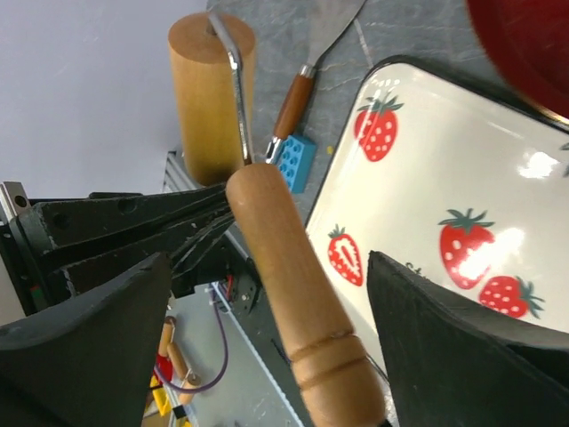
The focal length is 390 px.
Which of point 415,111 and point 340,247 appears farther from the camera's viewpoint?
point 340,247

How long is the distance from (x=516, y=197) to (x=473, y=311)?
229 millimetres

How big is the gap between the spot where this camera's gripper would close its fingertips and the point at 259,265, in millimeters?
14

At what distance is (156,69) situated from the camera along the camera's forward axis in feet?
2.30

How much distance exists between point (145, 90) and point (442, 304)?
734 mm

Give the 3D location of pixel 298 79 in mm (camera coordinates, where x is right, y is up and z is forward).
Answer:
(15, 150, 432)

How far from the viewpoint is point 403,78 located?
0.34 m

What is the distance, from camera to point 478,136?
29.6 cm

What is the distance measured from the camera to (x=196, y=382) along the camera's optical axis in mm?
784

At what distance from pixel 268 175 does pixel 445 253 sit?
0.704 feet

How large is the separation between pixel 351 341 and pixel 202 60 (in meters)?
0.13

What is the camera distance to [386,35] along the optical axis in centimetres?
35.8

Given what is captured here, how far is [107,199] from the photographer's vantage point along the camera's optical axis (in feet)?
0.60

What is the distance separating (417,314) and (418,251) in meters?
0.27

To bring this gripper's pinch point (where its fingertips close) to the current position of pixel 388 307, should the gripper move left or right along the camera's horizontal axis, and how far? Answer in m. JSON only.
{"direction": "right", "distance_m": 0.038}

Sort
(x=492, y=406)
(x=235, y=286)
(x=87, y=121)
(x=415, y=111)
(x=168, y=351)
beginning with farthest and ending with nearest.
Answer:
(x=168, y=351) → (x=87, y=121) → (x=235, y=286) → (x=415, y=111) → (x=492, y=406)

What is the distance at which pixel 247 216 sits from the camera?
0.17m

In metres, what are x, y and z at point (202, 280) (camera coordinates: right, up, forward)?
(-0.129, -0.105, 0.595)

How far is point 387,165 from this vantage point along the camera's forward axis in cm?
36.7

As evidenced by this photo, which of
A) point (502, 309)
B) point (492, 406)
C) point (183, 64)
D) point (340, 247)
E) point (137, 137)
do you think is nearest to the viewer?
point (492, 406)

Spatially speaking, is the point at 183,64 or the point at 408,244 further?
the point at 408,244

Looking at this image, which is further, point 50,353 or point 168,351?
point 168,351

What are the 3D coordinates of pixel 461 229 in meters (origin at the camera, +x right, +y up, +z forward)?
(0.143, -0.013, 0.314)

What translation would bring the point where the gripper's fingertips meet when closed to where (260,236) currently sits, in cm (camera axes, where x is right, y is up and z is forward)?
(-0.4, 0.8, 1.3)

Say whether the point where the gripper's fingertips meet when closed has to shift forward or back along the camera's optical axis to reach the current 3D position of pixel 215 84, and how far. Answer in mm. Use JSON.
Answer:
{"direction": "forward", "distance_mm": 25}

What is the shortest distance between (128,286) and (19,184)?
0.361ft

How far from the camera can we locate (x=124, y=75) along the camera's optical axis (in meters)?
0.68
